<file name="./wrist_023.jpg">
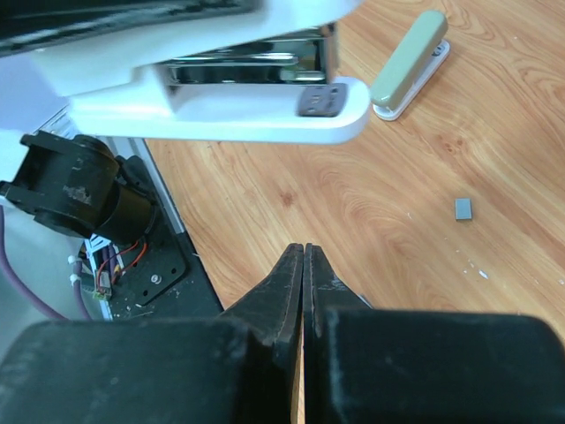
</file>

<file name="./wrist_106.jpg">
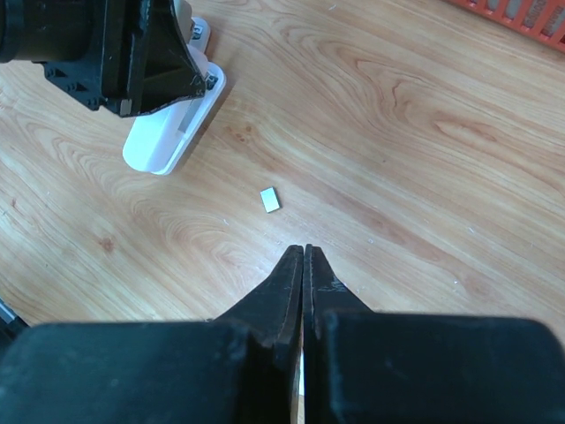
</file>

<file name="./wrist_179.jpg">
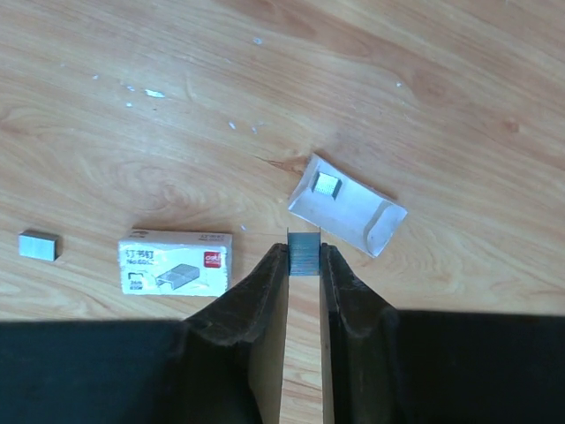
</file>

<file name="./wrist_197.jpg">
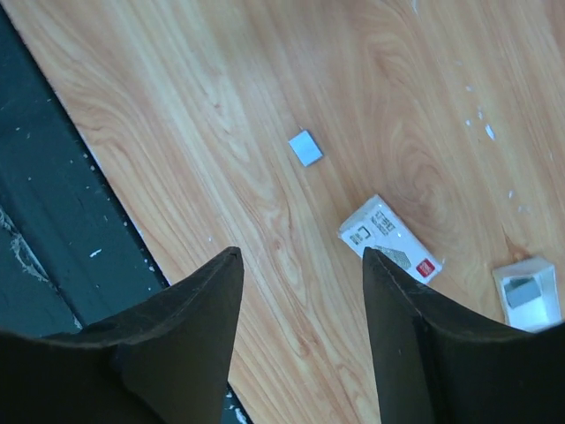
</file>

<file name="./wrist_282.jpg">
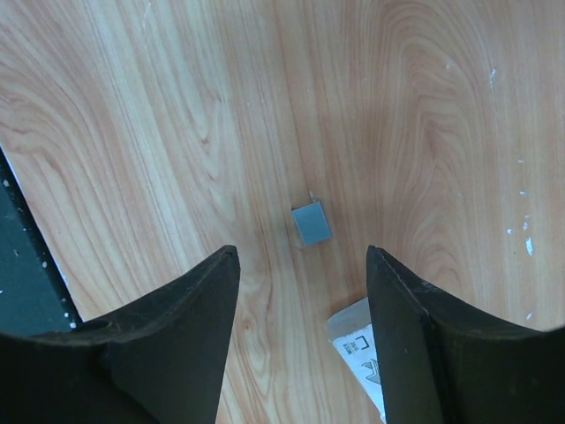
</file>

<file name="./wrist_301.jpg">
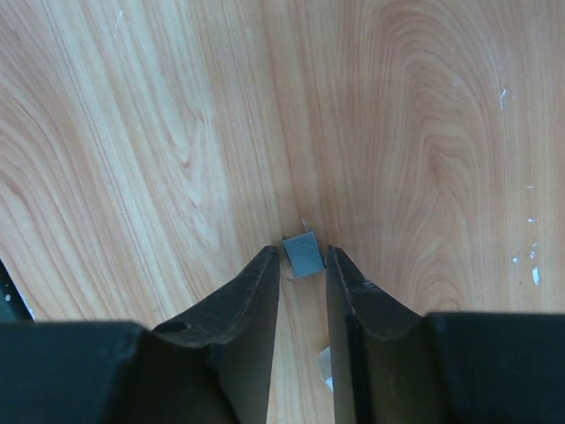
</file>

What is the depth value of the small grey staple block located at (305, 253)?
14.9 cm

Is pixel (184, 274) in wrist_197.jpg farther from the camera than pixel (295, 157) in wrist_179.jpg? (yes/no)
yes

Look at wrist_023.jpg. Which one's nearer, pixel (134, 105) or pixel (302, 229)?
pixel (134, 105)

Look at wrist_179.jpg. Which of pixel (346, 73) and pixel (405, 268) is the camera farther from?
pixel (405, 268)

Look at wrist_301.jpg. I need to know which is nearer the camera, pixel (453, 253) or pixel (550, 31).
pixel (550, 31)

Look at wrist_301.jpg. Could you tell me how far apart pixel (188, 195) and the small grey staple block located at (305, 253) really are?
5.0 cm

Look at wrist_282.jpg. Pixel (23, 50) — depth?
14.5 cm

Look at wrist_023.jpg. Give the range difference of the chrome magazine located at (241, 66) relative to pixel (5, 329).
-38.2 cm

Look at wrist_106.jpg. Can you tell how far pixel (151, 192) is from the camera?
36.5 cm

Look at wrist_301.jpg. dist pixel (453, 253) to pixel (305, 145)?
7.6 cm

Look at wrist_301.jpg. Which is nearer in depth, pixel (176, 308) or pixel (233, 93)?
pixel (233, 93)

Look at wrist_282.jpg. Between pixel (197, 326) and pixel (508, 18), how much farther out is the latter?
4.5 cm

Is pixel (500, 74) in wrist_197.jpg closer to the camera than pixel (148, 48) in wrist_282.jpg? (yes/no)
no

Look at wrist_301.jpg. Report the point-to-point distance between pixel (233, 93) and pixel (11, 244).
10.3 cm

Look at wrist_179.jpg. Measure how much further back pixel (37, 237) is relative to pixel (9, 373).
16.9 cm

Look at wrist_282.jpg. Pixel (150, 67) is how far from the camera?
14.6 cm

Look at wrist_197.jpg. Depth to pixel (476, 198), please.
21.2 cm

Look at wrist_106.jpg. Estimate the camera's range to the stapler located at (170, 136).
30.2 cm

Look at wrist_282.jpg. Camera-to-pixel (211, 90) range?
14.9 cm

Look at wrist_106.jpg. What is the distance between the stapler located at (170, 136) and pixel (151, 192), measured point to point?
8.3 cm

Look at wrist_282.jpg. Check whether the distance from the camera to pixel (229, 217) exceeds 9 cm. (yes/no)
yes

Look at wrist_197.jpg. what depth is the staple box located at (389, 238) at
20.4 cm

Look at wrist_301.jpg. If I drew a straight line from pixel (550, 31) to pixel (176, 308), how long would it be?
17.5 cm

